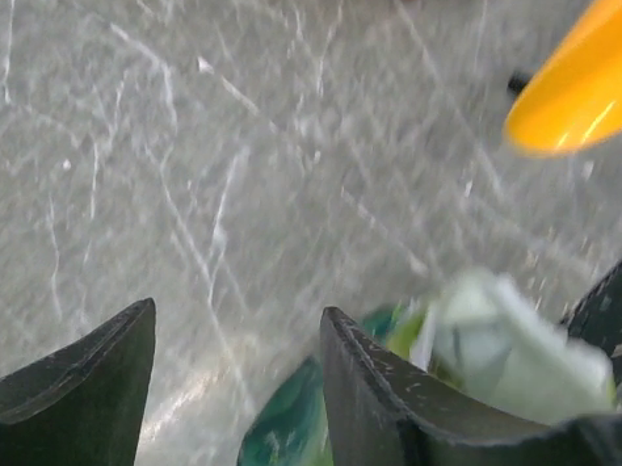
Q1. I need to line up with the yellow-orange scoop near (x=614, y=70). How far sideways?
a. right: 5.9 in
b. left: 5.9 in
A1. a. right: 5.9 in

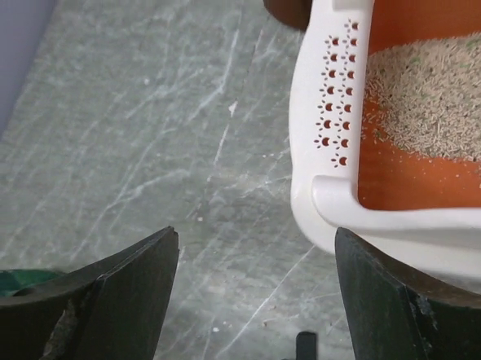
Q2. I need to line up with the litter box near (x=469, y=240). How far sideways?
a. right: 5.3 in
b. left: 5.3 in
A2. a. right: 5.3 in

